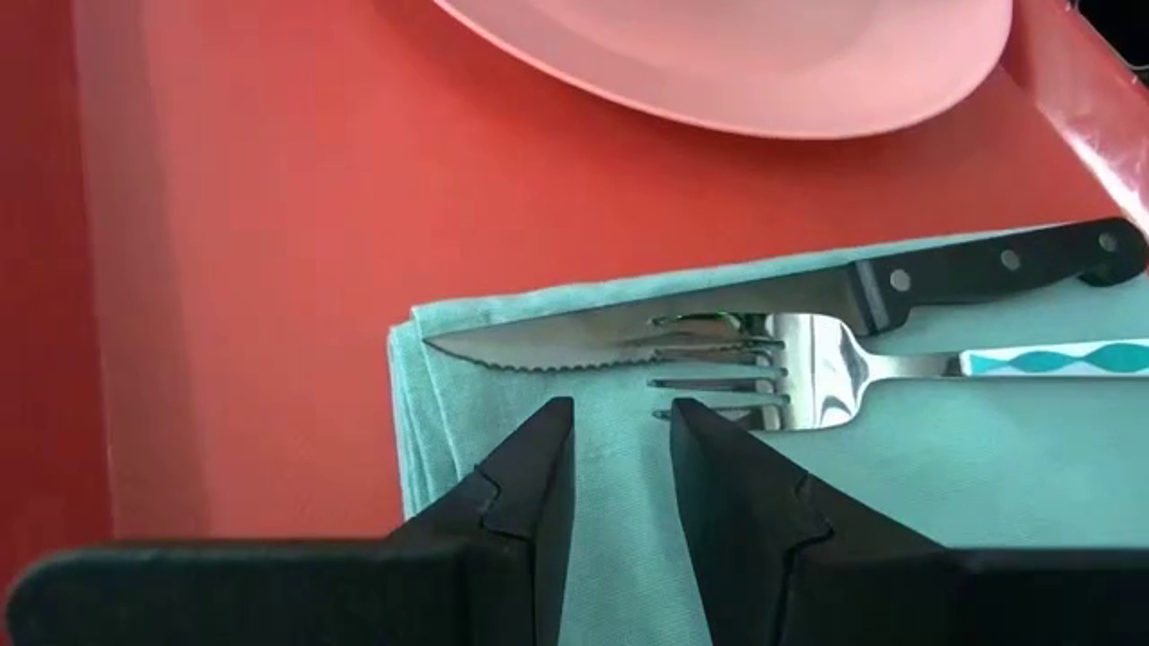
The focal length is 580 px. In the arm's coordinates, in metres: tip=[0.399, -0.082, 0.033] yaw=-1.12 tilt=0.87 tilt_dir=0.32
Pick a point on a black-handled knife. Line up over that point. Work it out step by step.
Black-handled knife: at (783, 295)
Going straight down, the gripper lands at: (612, 459)
Gap right in the picture ≈ 0.043 m
Gap up in the picture ≈ 0.041 m
Picture right, in the arm's axes = (cos(yaw), sin(yaw)) = (cos(-1.12), sin(-1.12)) = (0.436, -0.900)
Picture up, in the arm's axes = (-sin(yaw), cos(yaw)) = (0.900, 0.436)
Move = gap right × picture right + gap up × picture up = 0.043 × (0.436, -0.900) + 0.041 × (0.900, 0.436) = (0.056, -0.021) m
Target = tip + move = (0.399, -0.082) + (0.056, -0.021) = (0.455, -0.103) m
Length of the move = √(0.056² + (-0.021)²) = 0.060 m
Lined up before moving (within 0.02 m)? 0.060 ≥ 0.02, so no
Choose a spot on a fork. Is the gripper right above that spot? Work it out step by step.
Fork: at (817, 366)
Going straight down, the gripper lands at: (612, 459)
Gap right in the picture ≈ 0.052 m
Gap up in the picture ≈ 0.025 m
Picture right, in the arm's axes = (cos(yaw), sin(yaw)) = (cos(-1.12), sin(-1.12)) = (0.436, -0.900)
Picture up, in the arm's axes = (-sin(yaw), cos(yaw)) = (0.900, 0.436)
Move = gap right × picture right + gap up × picture up = 0.052 × (0.436, -0.900) + 0.025 × (0.900, 0.436) = (0.045, -0.036) m
Target = tip + move = (0.399, -0.082) + (0.045, -0.036) = (0.444, -0.118) m
Length of the move = √(0.045² + (-0.036)²) = 0.058 m
Lined up (within 0.02 m)? 0.058 ≥ 0.02, so no
